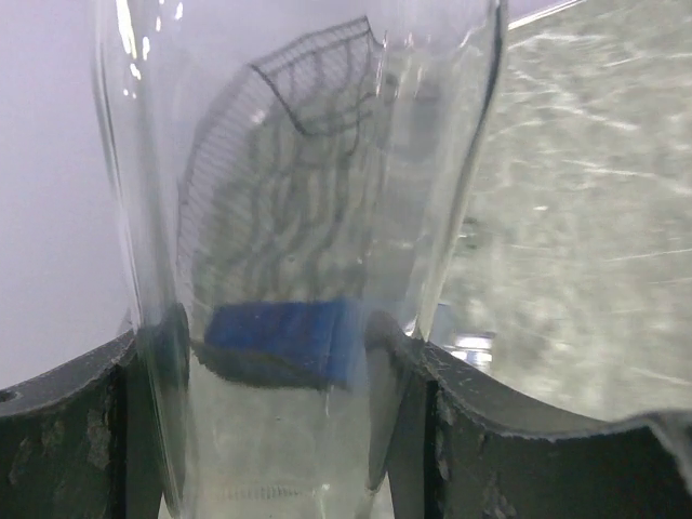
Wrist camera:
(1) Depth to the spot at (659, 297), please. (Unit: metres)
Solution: 0.346m
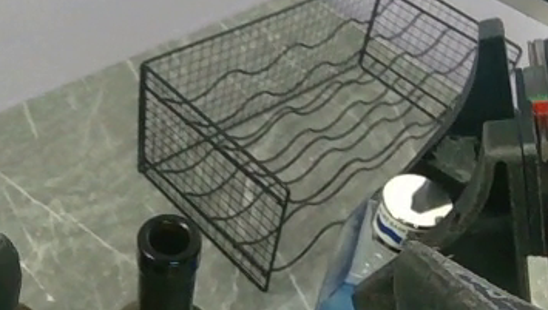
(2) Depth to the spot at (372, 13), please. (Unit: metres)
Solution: 1.020m
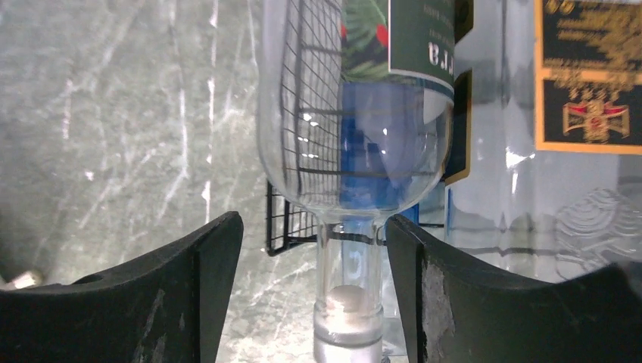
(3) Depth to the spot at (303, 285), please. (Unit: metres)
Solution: 0.331m
